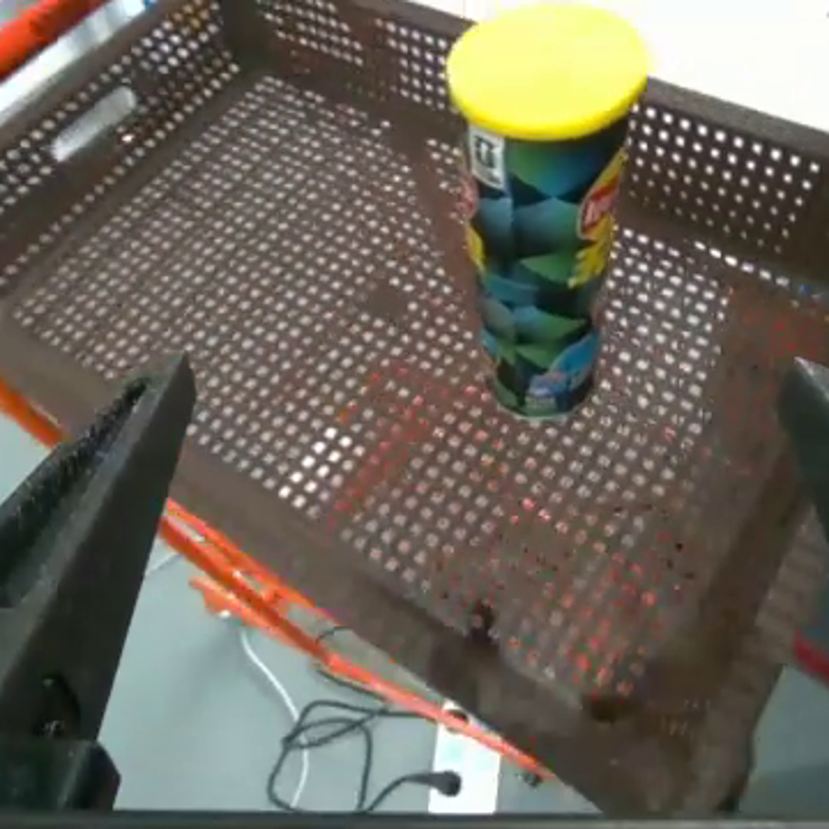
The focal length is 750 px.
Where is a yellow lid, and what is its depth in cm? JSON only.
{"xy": [551, 61], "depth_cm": 25.1}
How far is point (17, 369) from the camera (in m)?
0.386
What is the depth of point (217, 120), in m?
0.531
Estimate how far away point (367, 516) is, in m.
0.394
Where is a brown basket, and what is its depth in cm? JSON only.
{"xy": [546, 556], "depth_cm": 37.4}
